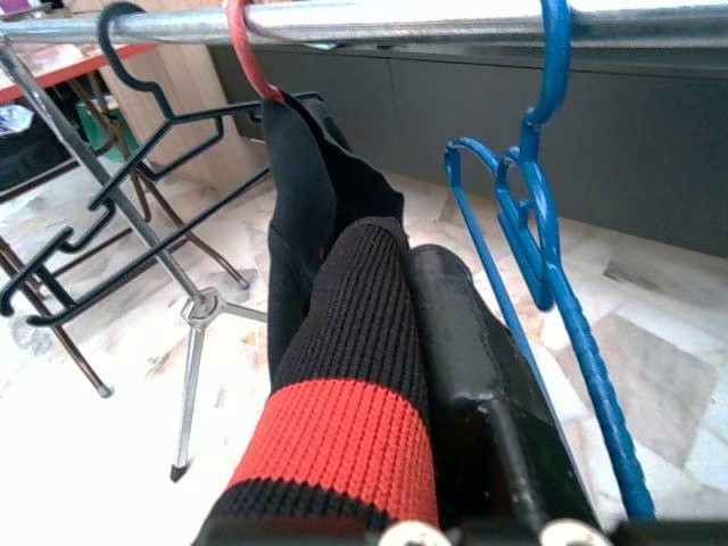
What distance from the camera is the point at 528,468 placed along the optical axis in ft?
0.26

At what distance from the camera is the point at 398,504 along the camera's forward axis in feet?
0.23

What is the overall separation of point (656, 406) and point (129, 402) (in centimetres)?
122.9

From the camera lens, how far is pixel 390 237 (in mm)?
89

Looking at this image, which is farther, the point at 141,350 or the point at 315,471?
the point at 141,350

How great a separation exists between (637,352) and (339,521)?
3.541ft

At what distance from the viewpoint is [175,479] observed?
99.6 centimetres

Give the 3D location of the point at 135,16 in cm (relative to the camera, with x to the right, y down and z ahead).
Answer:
(-17.2, -19.4, 34.5)

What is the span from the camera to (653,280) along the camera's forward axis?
1.09m

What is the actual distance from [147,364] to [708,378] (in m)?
1.35

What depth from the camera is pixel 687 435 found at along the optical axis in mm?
835

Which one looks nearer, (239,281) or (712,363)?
(712,363)

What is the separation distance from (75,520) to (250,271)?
2.581 ft

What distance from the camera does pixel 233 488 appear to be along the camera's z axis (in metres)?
0.07

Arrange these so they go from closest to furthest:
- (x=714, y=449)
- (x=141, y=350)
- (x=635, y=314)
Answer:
(x=714, y=449), (x=635, y=314), (x=141, y=350)

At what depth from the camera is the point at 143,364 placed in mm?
1304

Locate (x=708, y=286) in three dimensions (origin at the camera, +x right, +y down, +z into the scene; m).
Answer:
(0.786, 0.032, 1.041)

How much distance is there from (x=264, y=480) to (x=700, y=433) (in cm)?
102.0

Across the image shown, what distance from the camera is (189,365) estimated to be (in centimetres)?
87.7

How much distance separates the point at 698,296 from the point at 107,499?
138.9 cm

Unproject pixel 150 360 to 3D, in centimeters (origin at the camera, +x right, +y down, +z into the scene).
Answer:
(-60.8, 25.2, 131.0)

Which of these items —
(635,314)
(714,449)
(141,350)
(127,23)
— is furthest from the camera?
(141,350)

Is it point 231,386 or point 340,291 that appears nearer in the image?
point 340,291
